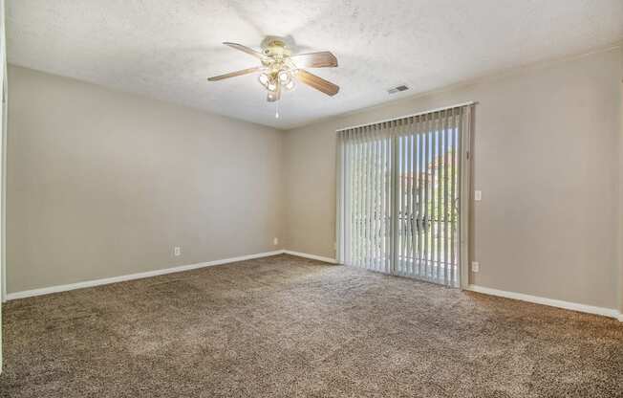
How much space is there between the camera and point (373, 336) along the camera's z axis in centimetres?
248

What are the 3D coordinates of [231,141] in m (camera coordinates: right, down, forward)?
(-1.43, -1.04, 5.35)

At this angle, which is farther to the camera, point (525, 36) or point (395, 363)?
point (525, 36)

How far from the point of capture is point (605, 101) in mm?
2924

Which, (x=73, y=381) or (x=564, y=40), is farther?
(x=564, y=40)

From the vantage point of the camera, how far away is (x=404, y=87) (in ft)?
12.8

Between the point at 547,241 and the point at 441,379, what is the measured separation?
7.38ft

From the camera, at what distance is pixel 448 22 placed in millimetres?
2496

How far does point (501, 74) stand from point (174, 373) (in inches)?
170

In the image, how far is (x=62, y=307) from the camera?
10.0 feet

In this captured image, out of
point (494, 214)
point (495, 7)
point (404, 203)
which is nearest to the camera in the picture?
point (495, 7)

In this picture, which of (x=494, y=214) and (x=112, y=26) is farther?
(x=494, y=214)

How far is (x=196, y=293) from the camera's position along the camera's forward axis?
3574 millimetres

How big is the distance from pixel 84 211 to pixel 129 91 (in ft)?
5.61

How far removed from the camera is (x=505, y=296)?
344 centimetres

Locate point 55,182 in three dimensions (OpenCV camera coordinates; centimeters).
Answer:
(-307, -20, 357)

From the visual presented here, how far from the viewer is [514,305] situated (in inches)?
125

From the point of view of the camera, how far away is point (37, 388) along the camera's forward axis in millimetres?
1769

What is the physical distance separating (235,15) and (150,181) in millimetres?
2873

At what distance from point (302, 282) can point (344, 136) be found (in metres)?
2.58

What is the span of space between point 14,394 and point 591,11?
15.5 ft

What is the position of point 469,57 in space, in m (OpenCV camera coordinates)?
(1.65, -1.47, 3.10)

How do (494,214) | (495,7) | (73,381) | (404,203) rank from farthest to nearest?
(404,203) → (494,214) → (495,7) → (73,381)
